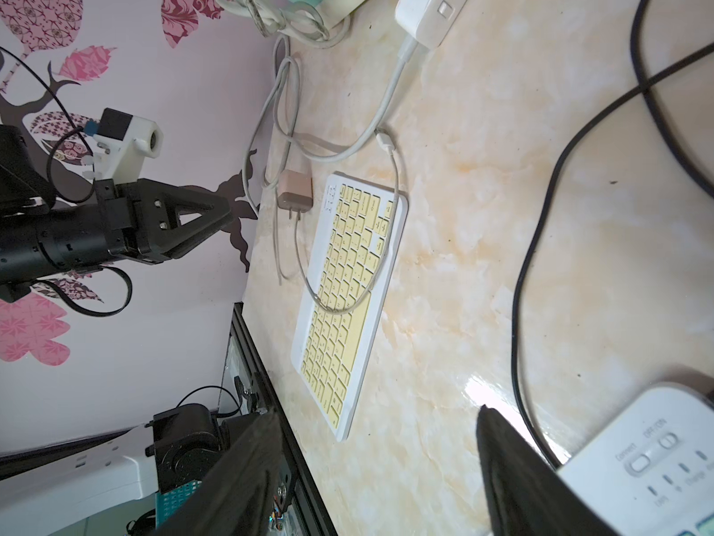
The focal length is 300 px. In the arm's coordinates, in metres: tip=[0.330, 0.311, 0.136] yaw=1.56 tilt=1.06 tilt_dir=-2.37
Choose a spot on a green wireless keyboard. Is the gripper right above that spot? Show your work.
Green wireless keyboard: at (699, 463)
Going straight down, the gripper lands at: (545, 385)
Gap right in the picture ≈ 0.057 m
Gap up in the picture ≈ -0.017 m
Picture right, in the arm's axes = (cos(yaw), sin(yaw)) = (cos(1.56), sin(1.56)) = (0.011, 1.000)
Picture up, in the arm's axes = (-sin(yaw), cos(yaw)) = (-1.000, 0.011)
Move = gap right * picture right + gap up * picture up = 0.057 * (0.011, 1.000) + (-0.017) * (-1.000, 0.011) = (0.018, 0.057) m
New position = tip + move = (0.330, 0.311) + (0.018, 0.057) = (0.348, 0.368) m
Length of the move = sqrt(0.018^2 + 0.057^2) = 0.060 m
Lined up (within 0.02 m)? 0.060 >= 0.02, so no
